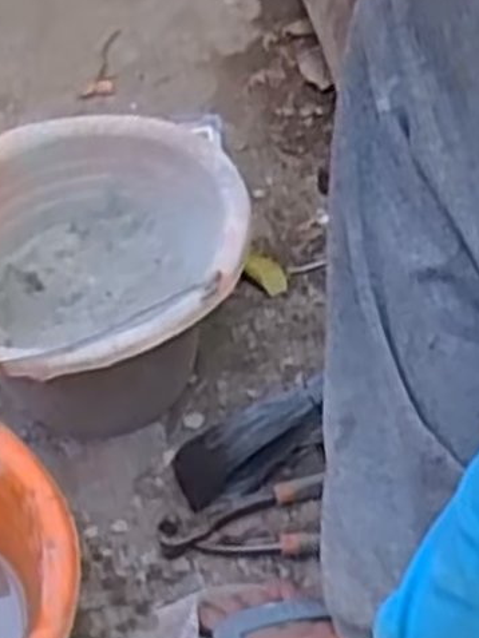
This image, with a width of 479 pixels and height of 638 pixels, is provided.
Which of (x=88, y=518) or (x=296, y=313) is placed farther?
(x=296, y=313)

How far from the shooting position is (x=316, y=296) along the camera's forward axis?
94.5 cm

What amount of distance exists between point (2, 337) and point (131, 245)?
0.135 meters

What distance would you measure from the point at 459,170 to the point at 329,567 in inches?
10.24

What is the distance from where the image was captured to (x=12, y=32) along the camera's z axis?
1197 millimetres

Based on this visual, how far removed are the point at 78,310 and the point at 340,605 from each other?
38.4 cm

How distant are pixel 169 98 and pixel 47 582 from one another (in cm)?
66.9

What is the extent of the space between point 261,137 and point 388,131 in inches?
22.72

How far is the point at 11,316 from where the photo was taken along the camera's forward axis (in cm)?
86.8

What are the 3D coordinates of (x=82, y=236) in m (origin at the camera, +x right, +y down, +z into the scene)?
(-0.133, -0.069, 0.905)

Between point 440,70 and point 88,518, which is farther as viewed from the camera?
point 88,518

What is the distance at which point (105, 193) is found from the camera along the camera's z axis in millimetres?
890

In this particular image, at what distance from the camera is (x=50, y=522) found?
0.615m

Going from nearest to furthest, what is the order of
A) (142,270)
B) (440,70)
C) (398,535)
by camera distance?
1. (440,70)
2. (398,535)
3. (142,270)

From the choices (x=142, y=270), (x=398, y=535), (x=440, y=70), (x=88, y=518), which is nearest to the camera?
(x=440, y=70)

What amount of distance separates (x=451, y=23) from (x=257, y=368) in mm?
459

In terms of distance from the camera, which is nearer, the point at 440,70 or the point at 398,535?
the point at 440,70

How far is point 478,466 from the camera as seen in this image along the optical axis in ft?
1.523

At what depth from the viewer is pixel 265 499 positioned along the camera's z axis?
0.795 m

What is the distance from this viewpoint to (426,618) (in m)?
0.468

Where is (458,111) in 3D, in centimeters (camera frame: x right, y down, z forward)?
(9.8, -9.2, 47.9)

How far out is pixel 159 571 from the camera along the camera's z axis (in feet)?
2.516

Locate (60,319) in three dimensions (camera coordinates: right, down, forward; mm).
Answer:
(-149, 1, 889)
